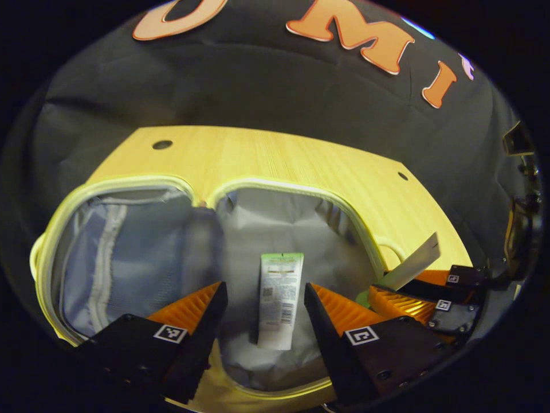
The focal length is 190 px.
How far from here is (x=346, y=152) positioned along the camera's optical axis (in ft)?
2.04

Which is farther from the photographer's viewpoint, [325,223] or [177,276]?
[325,223]

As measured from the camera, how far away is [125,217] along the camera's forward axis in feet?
0.67

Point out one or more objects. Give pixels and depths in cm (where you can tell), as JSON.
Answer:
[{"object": "suitcase", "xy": [291, 184], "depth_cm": 29.3}, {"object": "zipped mesh pocket", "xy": [125, 258]}]

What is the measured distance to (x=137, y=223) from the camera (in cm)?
20.3

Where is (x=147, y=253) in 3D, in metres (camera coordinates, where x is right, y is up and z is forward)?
(-0.155, -0.064, 0.178)

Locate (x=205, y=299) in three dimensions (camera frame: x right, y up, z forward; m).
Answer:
(-0.047, -0.072, 0.105)

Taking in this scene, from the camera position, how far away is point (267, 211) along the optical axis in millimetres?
303

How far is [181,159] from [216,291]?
1.268ft

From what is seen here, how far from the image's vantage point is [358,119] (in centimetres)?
53.7

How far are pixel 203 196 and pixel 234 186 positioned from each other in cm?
10.1

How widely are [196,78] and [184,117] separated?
162mm

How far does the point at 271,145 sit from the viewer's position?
0.53 m

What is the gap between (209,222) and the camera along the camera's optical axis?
20.2 centimetres

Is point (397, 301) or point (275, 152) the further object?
point (275, 152)

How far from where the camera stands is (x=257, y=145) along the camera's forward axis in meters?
0.51

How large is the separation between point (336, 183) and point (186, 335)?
468 millimetres

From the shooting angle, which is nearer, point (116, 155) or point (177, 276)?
point (177, 276)
